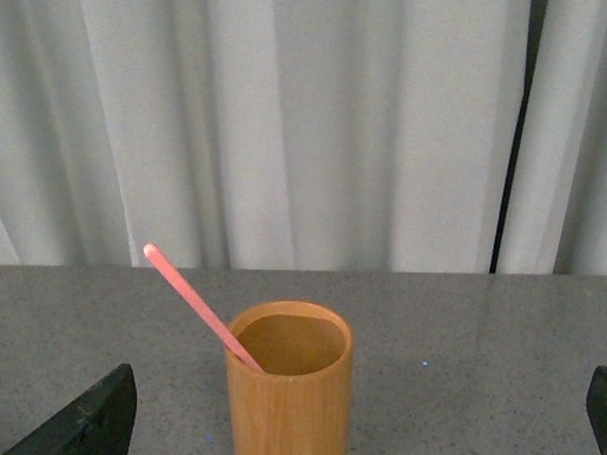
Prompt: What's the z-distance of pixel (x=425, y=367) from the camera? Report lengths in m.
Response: About 0.500 meters.

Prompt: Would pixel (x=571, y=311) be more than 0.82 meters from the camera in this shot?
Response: no

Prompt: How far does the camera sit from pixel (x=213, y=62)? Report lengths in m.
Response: 0.566 meters, roughly.

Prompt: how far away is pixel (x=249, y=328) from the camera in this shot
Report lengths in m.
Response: Approximately 0.361 meters.

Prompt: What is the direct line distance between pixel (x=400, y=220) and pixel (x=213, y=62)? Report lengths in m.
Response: About 0.262 meters apart.

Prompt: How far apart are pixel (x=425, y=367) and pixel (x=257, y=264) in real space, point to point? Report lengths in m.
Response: I get 0.246 meters.

